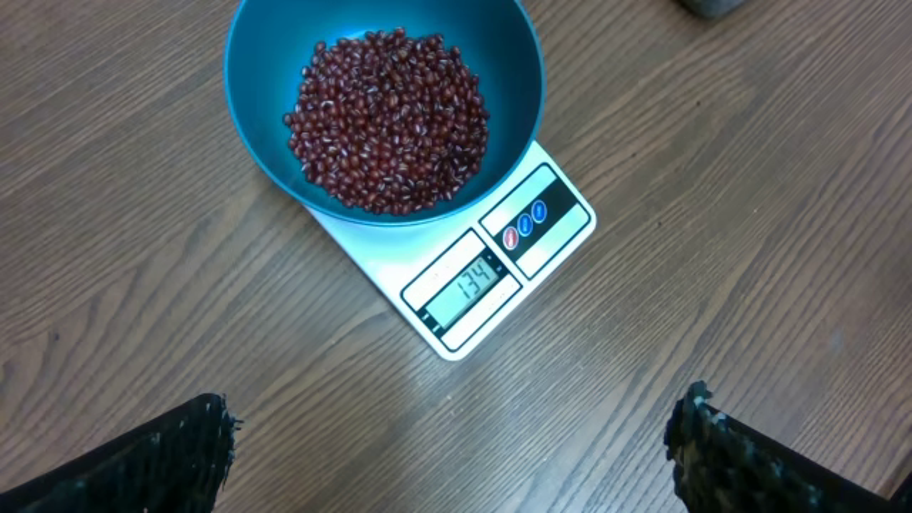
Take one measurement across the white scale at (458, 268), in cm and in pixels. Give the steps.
Real size ≈ 15.1 cm
Edges: (381, 289), (541, 147)
Size in the image = √((541 − 381)² + (289 − 147)²) = 214 px
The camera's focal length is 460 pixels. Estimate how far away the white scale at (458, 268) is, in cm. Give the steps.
Distance = focal length × real size / size in the image = 460 × 15.1 / 214 = 32.5 cm
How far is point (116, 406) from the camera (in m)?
0.29
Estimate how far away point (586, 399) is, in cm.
33.2
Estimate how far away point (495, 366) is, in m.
0.33
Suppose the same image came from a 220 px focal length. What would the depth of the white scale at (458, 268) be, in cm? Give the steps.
Distance = focal length × real size / size in the image = 220 × 15.1 / 214 = 15.5 cm
